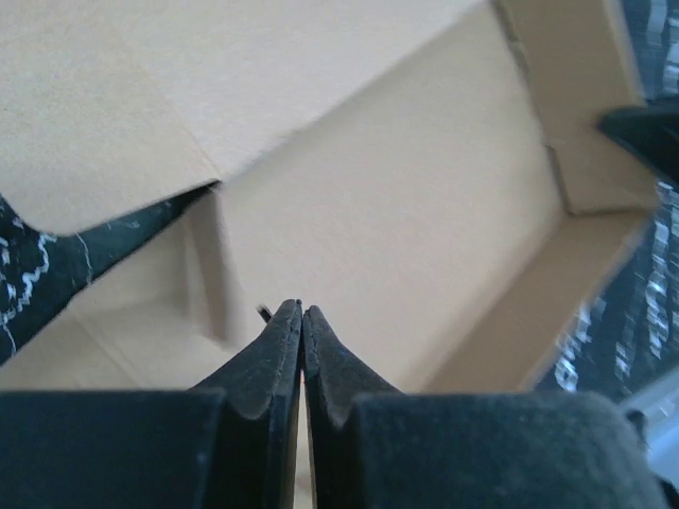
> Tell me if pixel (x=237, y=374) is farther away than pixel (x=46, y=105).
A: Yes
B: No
B
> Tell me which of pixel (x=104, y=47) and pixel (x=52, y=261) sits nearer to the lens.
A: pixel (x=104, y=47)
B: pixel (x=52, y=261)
A
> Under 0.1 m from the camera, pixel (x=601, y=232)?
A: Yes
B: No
B
